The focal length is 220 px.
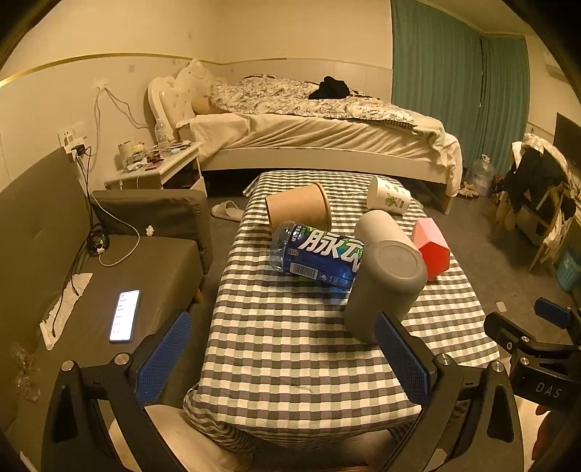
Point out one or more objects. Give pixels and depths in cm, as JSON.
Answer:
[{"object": "grey-and-white checked cloth", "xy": [291, 348], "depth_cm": 22.6}]

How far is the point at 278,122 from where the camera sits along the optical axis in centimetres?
117.3

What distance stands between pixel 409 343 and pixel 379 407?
158mm

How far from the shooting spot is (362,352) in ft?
0.712

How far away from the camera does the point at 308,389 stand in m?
0.189

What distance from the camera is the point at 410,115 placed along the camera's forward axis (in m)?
1.048

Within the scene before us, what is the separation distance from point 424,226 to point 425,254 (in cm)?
6.4

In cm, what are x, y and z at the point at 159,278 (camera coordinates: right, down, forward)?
(-35.5, 8.8, 57.7)

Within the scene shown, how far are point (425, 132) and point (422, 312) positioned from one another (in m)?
1.318

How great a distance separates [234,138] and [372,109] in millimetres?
872

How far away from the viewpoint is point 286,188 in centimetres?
51.2

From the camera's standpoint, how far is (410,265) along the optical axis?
180mm

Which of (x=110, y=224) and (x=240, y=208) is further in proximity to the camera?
(x=240, y=208)

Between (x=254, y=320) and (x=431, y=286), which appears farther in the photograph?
(x=431, y=286)

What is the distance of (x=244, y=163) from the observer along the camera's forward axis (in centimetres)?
131.7

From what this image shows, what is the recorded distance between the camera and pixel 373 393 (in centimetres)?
17.9

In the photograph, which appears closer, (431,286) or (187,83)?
(431,286)

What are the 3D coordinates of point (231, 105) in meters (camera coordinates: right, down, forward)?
(-0.356, -0.996, 1.300)
